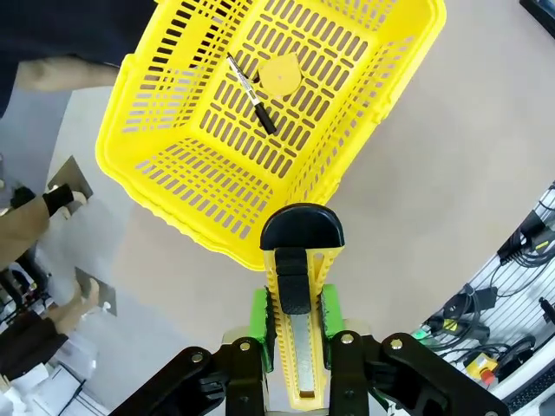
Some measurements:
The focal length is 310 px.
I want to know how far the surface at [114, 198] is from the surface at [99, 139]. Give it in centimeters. Around 152.1 centimetres, point to point.
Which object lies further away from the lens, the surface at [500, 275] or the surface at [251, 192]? I think the surface at [500, 275].
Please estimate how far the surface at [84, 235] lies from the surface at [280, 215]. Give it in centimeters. I'd say 213.4 centimetres.
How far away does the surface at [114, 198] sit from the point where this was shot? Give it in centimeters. I'd estimate 165.5 centimetres.
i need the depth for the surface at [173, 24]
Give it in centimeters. Around 29.6 centimetres.
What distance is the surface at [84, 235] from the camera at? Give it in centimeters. Close to 182.0 centimetres.
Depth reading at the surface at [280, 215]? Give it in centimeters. Somewhere near 12.4 centimetres.
